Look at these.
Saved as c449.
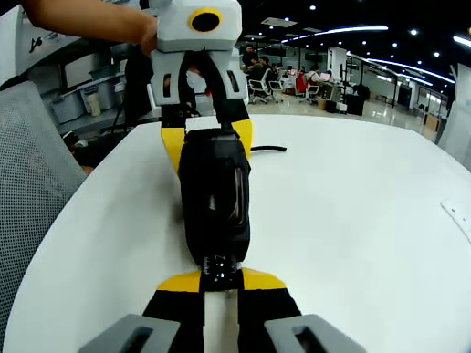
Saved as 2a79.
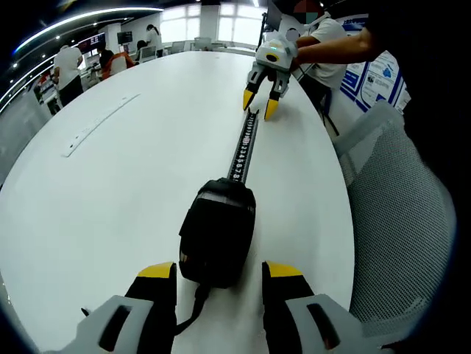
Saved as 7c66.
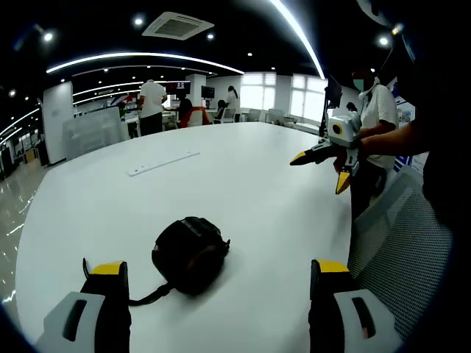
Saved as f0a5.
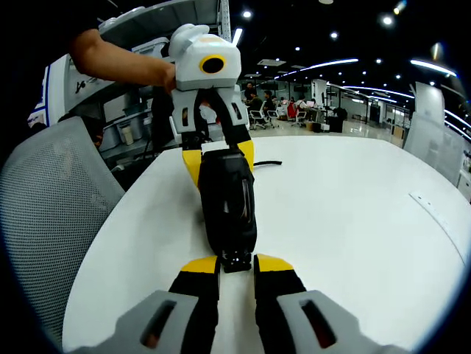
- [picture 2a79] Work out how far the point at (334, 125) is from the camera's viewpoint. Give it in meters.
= 1.870
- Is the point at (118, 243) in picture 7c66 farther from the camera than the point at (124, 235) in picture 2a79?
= yes
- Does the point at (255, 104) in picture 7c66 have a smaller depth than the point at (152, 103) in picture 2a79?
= no
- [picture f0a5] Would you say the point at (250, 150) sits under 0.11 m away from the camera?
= no
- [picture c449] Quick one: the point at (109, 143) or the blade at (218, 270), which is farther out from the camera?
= point at (109, 143)
